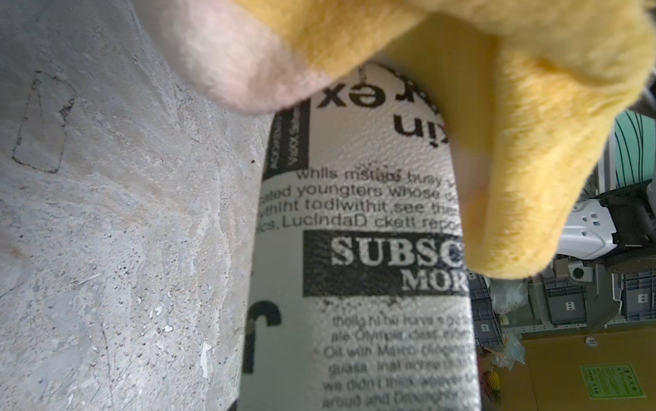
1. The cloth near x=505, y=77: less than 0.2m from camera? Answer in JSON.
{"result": true}
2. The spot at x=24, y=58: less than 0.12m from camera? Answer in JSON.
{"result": false}
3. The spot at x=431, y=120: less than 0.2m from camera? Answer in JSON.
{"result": true}
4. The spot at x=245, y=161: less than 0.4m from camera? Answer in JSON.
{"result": true}
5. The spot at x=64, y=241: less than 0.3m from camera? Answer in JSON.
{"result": true}
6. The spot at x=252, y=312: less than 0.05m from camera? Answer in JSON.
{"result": false}
